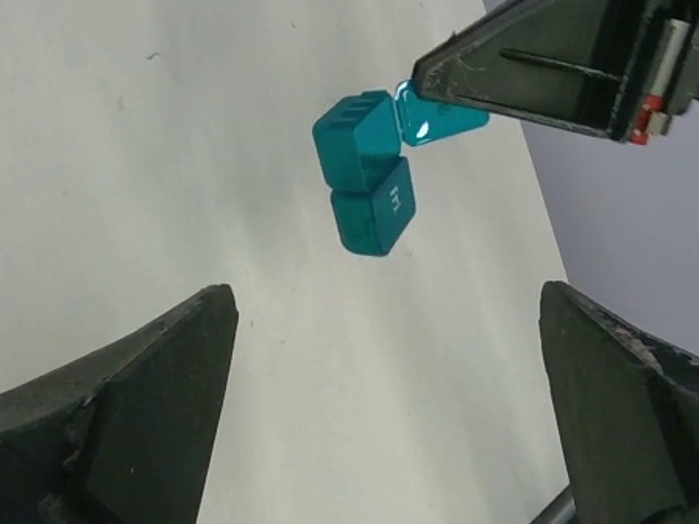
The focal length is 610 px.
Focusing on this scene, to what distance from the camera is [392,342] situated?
378 mm

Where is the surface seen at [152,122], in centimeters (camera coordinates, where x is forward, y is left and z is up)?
(28.1, 9.0, 6.4)

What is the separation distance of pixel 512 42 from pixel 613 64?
0.041m

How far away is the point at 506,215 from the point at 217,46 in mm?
344

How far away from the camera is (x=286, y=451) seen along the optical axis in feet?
0.952

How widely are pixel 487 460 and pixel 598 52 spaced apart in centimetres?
29.7

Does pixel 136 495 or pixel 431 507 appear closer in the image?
pixel 136 495

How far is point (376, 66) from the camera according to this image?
46.3 cm

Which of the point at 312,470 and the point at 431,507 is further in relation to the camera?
the point at 431,507

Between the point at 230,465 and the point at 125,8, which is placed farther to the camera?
the point at 125,8

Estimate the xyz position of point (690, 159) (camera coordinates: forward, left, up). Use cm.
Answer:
(64.1, -37.9, 11.3)

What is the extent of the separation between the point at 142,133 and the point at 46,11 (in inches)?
2.41

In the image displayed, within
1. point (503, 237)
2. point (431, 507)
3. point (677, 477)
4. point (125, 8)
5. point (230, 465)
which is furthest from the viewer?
point (503, 237)

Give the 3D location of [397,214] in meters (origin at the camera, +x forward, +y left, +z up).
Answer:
(0.239, -0.019, 0.019)

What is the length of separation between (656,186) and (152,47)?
1.902ft

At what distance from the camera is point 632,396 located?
0.294 ft

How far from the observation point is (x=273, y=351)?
0.300 m

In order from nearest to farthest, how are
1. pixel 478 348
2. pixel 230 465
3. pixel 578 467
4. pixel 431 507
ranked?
pixel 578 467
pixel 230 465
pixel 431 507
pixel 478 348

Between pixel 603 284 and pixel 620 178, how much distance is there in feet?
0.418

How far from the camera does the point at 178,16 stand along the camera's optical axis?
312mm

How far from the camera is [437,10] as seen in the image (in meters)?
0.595

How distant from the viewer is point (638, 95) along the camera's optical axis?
219mm

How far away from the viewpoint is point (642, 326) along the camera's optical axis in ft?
2.242
